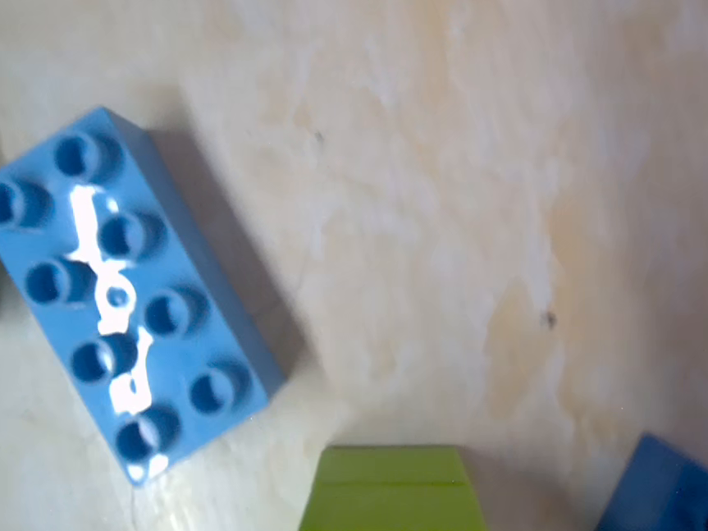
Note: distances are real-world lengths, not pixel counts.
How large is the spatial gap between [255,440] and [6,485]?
0.057m

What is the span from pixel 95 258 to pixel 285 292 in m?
0.039

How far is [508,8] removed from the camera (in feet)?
0.413

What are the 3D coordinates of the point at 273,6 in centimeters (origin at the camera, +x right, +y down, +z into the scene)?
(-1.7, -5.4, 12.9)

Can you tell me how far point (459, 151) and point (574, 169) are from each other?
0.089ft

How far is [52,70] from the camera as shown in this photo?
0.430ft

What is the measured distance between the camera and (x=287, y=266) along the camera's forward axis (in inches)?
5.03

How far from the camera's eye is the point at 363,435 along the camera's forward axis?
12.6 centimetres

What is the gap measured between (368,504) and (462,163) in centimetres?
7.1

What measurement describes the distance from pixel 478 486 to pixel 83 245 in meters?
0.097

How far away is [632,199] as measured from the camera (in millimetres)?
124

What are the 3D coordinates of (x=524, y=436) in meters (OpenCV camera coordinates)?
(0.040, 0.037, 0.124)

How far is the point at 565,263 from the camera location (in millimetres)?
124

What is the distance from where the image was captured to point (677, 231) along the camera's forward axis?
123 millimetres

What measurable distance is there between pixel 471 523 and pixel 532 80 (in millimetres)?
90

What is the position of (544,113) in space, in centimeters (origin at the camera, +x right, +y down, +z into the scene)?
(4.4, -3.2, 12.5)

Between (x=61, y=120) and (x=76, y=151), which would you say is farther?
(x=61, y=120)

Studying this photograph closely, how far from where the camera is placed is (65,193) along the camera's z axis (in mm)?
111

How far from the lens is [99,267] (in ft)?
0.362
